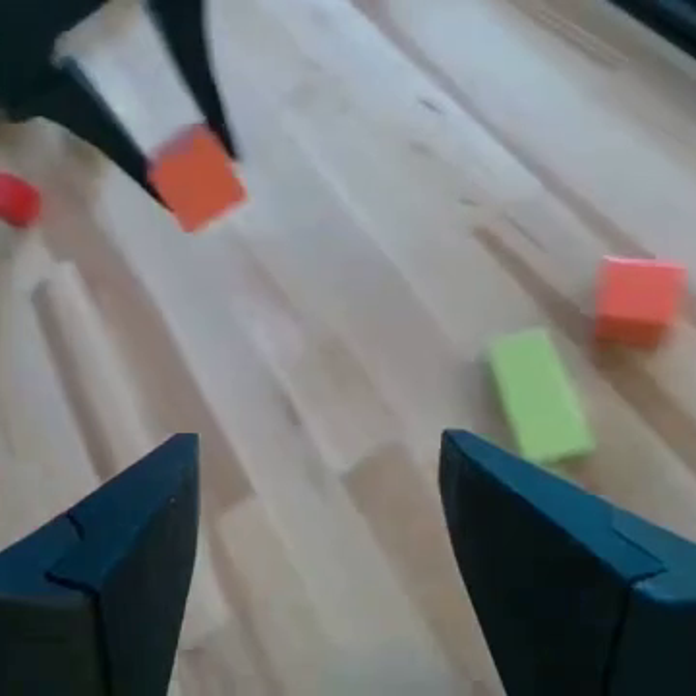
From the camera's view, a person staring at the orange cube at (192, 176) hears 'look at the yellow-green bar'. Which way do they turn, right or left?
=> right
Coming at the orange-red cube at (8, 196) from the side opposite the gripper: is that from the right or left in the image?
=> left
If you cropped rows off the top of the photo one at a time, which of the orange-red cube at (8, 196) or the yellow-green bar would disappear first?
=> the orange-red cube
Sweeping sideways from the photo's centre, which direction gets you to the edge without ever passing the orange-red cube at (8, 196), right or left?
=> right
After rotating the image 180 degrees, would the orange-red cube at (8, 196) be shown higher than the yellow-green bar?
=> no
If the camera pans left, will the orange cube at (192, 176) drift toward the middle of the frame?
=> yes
